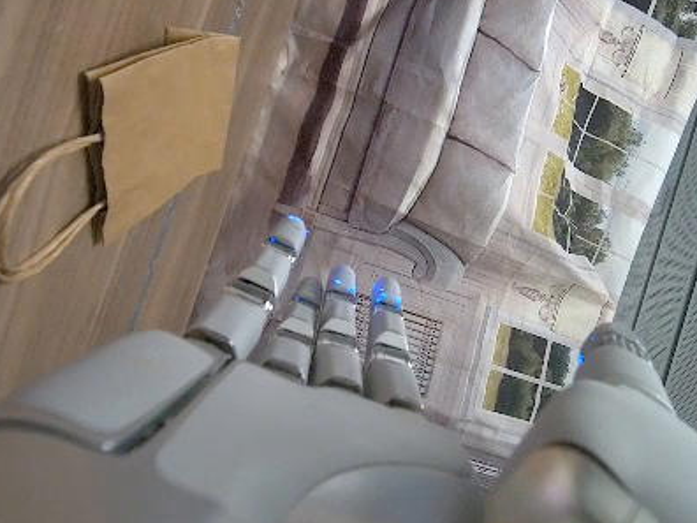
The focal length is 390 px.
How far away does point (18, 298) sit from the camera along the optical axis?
239 mm

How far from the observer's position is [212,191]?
0.557 metres

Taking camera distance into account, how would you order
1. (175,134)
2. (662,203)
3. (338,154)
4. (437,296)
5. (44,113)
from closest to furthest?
1. (44,113)
2. (175,134)
3. (338,154)
4. (437,296)
5. (662,203)

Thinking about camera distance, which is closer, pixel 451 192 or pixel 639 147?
pixel 451 192

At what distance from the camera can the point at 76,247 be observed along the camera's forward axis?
11.04 inches

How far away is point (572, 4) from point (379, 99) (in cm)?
45.4

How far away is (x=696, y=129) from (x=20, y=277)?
2.222 metres

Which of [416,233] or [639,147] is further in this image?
[639,147]

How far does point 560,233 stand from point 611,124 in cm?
27.0

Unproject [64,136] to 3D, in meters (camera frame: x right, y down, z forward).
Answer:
(-0.153, -0.062, 0.234)

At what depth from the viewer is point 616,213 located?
2.667 ft

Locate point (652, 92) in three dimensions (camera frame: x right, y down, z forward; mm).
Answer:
(652, -333, 821)

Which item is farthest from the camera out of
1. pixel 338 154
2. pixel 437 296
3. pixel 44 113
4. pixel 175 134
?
pixel 437 296

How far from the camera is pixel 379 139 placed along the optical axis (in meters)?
0.673

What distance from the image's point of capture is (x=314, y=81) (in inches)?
27.66

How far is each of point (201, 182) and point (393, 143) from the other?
321 millimetres

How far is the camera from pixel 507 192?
69.5 cm

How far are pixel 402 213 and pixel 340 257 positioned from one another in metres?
0.134

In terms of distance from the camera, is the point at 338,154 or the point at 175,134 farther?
the point at 338,154

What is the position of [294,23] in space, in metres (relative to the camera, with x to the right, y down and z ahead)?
(-0.088, -0.374, 0.719)

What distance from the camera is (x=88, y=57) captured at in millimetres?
235

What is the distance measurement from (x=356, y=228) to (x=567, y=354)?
521mm

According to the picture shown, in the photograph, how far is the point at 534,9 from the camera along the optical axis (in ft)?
2.389
